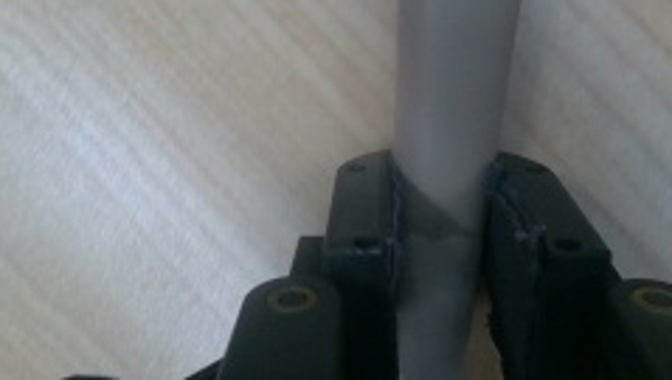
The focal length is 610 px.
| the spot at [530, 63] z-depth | 0.112 meters |
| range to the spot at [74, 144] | 0.119 meters |
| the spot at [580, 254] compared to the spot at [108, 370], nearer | The spot at [580, 254] |
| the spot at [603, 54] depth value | 0.111 meters |
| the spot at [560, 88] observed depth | 0.111 meters |
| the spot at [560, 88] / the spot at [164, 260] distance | 0.081 meters |
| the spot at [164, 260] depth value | 0.117 meters |
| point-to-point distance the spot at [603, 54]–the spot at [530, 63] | 0.014 meters |
